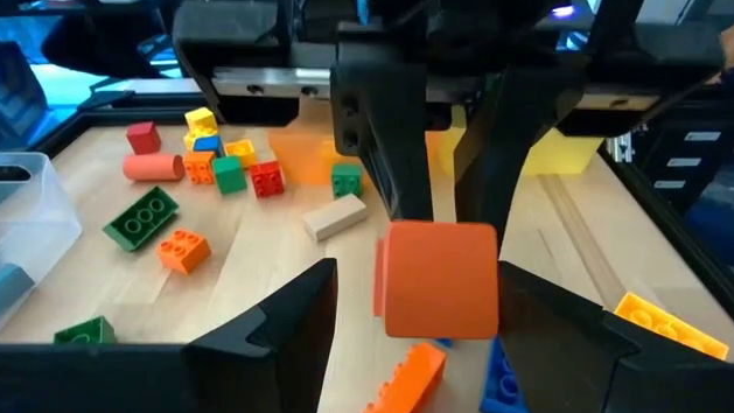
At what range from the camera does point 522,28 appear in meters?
0.13

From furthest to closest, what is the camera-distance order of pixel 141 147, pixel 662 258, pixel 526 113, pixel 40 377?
pixel 141 147 > pixel 662 258 > pixel 526 113 > pixel 40 377

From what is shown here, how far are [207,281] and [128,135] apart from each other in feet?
0.89

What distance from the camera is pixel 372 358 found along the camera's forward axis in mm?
275

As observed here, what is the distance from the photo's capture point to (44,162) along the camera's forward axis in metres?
0.35

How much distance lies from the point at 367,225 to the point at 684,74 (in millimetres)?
285

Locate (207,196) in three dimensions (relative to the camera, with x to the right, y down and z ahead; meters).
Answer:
(-0.181, -0.011, 0.427)

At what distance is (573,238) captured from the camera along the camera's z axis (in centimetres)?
36.0

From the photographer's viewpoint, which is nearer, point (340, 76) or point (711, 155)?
point (340, 76)

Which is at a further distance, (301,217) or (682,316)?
(301,217)

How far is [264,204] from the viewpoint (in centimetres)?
41.3

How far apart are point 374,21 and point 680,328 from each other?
0.961 feet

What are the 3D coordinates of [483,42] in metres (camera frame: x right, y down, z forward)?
(0.039, -0.054, 0.125)

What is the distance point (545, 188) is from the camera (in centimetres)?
41.9

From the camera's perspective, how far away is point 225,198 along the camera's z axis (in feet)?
1.39

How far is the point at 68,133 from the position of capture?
531 millimetres

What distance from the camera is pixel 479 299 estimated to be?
0.10 meters

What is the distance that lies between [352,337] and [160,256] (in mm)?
192

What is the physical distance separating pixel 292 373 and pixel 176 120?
0.58m

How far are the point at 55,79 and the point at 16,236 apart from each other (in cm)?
290.6

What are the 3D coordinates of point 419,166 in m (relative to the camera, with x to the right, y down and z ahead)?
(0.017, -0.013, 0.123)

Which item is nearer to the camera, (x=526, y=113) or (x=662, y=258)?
(x=526, y=113)

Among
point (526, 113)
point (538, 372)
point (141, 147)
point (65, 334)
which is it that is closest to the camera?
point (538, 372)
